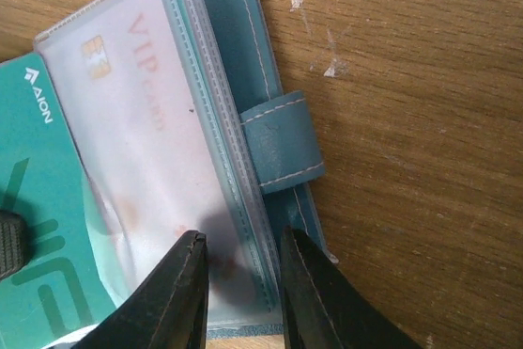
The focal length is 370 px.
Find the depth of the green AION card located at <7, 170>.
The camera is 4.5 inches from the green AION card located at <7, 170>.
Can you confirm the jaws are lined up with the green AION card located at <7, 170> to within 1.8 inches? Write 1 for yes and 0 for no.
0
